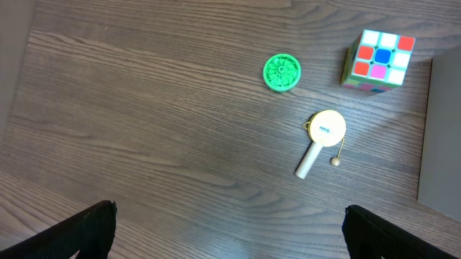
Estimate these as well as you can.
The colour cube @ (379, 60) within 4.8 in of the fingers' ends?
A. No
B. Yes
A
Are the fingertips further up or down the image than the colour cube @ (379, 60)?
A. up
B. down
B
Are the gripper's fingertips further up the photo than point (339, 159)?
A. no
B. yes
A
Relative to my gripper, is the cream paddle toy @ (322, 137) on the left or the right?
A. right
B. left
A
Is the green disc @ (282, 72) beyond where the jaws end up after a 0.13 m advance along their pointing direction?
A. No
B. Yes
B
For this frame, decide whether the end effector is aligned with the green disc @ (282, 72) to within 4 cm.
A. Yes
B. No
B
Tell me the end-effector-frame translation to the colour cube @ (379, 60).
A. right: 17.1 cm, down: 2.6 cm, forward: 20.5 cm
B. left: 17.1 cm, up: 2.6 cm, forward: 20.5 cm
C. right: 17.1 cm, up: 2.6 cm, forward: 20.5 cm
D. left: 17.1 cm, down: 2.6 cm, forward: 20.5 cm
C
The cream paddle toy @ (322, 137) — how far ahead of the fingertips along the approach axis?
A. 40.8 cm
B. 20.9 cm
B
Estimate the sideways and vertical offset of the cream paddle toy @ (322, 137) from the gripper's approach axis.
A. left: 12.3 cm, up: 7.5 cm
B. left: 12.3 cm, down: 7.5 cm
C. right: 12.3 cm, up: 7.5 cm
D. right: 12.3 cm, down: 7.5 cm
D
